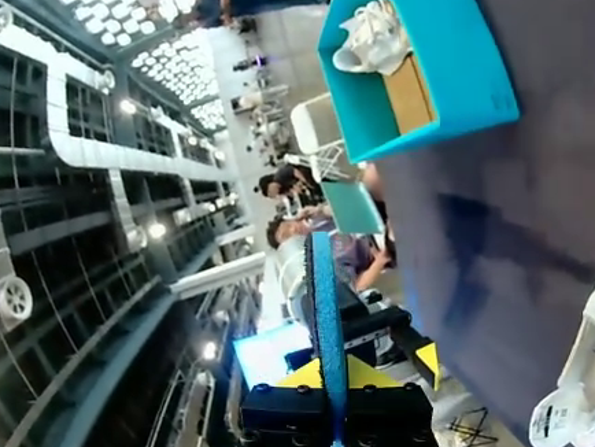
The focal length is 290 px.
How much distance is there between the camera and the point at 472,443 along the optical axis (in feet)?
5.397

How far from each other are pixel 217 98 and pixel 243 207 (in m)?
3.085

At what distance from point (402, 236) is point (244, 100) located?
22.960ft

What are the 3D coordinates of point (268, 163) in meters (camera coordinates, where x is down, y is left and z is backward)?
(-1.512, 0.765, -7.216)

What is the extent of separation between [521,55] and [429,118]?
25.4 cm

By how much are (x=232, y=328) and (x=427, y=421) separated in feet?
24.061

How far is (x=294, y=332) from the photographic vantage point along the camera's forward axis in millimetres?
2260

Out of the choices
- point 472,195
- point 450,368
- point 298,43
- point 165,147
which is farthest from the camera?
point 165,147

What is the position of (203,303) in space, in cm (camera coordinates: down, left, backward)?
(195.5, 241.6, -683.3)

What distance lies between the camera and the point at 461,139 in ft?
1.355

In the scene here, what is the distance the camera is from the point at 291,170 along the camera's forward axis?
171.93 inches

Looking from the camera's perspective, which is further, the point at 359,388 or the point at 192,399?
the point at 192,399

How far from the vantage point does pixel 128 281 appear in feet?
17.185

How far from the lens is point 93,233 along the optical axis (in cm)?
452.0

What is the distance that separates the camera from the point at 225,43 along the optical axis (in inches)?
247.32

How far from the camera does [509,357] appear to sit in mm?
392

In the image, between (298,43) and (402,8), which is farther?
(298,43)

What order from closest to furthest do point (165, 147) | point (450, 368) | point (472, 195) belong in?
point (472, 195) < point (450, 368) < point (165, 147)

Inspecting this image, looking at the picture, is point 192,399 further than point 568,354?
Yes

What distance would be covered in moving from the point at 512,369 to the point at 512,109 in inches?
18.40

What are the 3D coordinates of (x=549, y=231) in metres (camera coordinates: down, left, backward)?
(0.001, -0.322, -0.269)

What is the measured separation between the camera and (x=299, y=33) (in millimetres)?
3868

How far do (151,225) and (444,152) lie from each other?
6.875 meters
